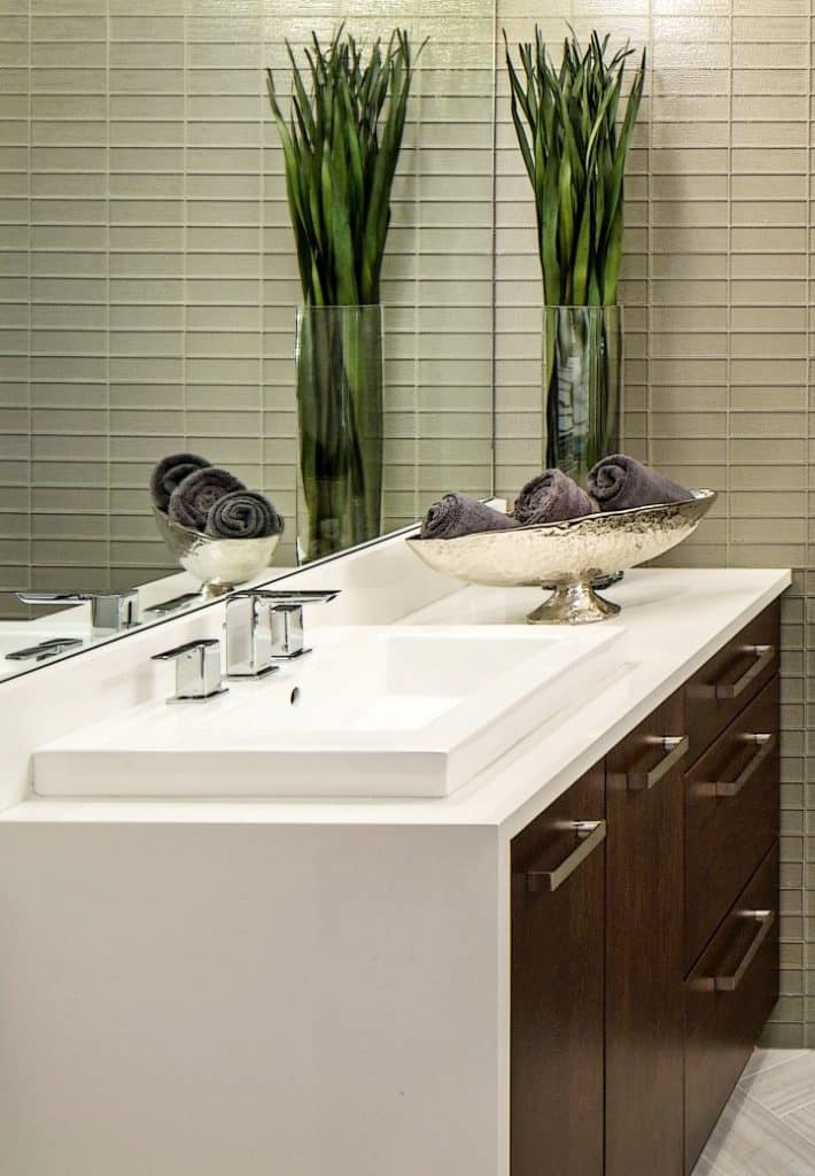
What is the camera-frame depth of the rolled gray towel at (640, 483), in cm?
269.9
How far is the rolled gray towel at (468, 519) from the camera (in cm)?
248.6
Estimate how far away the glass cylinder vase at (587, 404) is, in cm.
298.0
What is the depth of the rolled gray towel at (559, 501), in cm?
256.6
